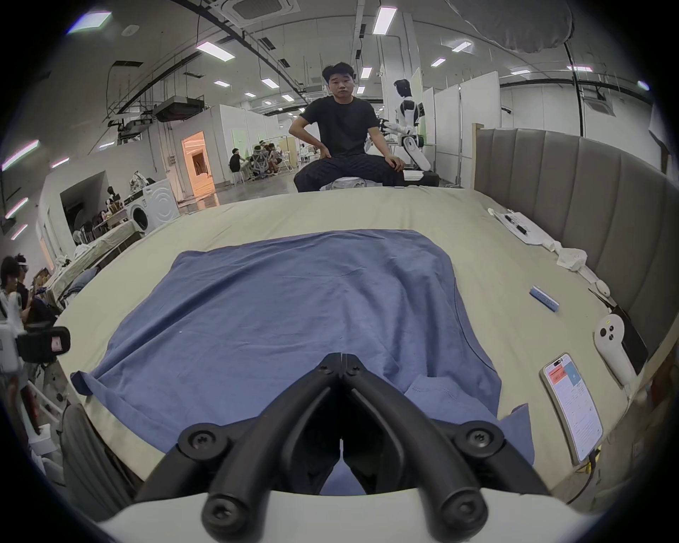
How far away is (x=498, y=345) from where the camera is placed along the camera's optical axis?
7.65 inches

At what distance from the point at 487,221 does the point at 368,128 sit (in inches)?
45.41

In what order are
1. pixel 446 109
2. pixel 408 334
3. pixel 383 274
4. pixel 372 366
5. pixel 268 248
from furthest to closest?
1. pixel 446 109
2. pixel 268 248
3. pixel 383 274
4. pixel 408 334
5. pixel 372 366

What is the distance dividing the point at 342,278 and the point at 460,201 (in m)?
0.667

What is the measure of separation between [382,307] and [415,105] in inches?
98.01

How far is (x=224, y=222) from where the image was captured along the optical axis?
0.718 m

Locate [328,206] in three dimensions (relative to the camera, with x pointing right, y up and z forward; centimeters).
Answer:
(-4.1, 23.7, 71.0)

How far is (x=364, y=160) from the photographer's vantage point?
1263 mm

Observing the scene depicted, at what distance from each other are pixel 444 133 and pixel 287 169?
5157 millimetres

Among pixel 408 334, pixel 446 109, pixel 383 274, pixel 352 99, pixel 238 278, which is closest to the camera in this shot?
pixel 408 334

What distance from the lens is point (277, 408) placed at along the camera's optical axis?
0.199 feet

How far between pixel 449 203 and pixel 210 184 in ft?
26.056

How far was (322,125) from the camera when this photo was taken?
117.1 cm

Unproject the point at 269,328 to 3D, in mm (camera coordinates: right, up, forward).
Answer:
(-97, -78, 261)

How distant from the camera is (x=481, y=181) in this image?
78.8 cm

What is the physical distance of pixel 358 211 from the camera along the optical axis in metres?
0.640

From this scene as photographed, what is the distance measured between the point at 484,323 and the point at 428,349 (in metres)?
0.106

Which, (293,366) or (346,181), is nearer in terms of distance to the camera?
(293,366)

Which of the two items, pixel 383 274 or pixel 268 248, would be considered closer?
pixel 383 274

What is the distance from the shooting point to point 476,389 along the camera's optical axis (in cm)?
14.9

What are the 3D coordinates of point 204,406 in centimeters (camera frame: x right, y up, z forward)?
(-14.7, -14.7, 15.6)

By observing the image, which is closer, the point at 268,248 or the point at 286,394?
the point at 286,394

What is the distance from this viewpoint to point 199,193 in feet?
18.860
